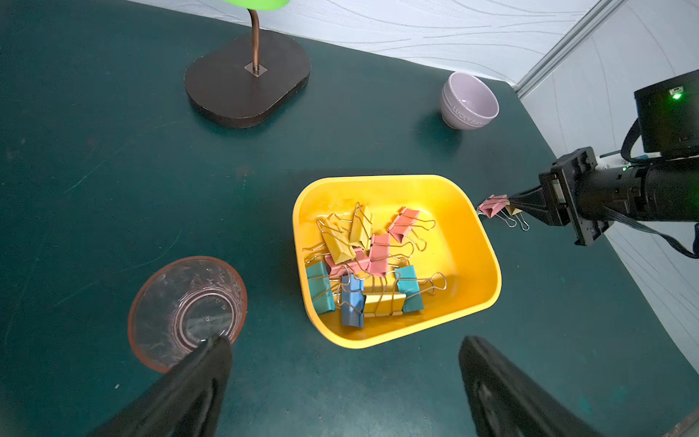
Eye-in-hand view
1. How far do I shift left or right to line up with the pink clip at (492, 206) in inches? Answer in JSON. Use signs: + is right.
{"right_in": 9.7}
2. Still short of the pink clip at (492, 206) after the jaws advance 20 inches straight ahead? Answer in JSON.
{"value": false}
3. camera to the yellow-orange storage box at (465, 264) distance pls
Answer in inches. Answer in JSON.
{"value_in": 13.2}
